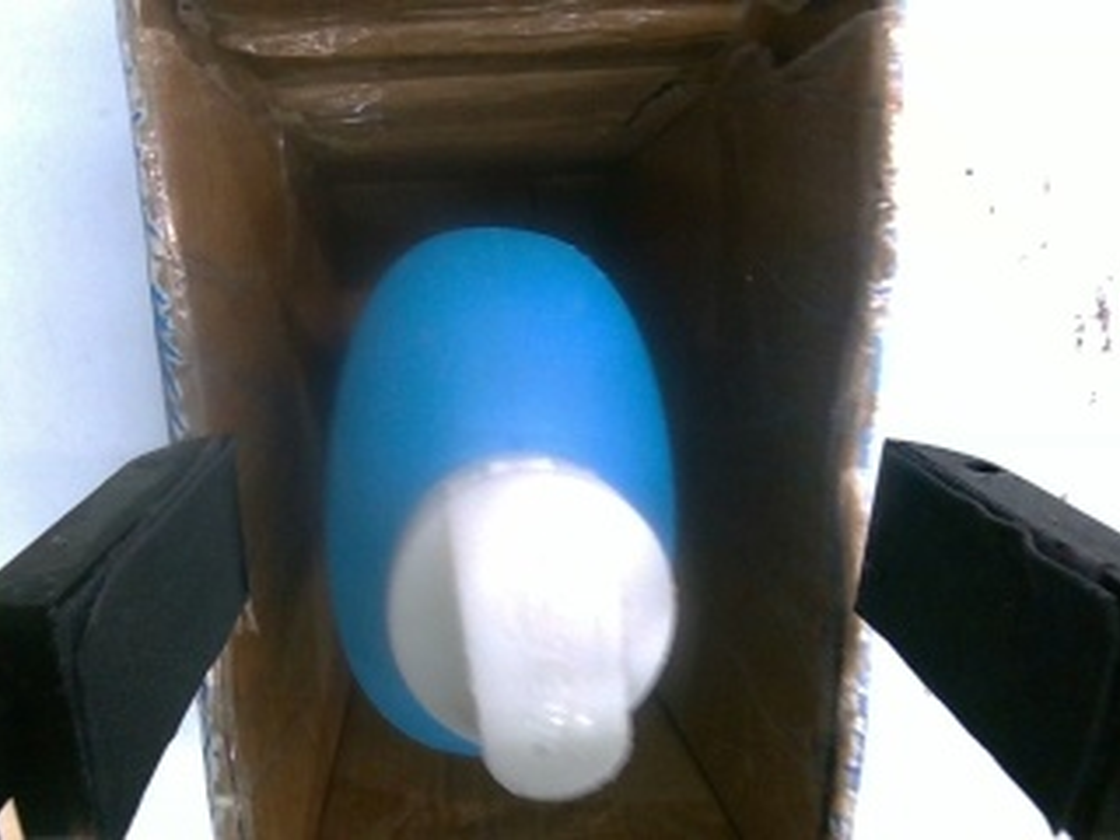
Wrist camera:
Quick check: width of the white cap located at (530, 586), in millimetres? Around 31 mm, I'd say.
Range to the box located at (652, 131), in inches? Estimated at 7.6 in.
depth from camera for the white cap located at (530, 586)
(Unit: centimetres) Roughly 8.0 cm from the viewpoint.
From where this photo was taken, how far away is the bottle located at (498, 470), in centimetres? Looks like 8.9 cm.
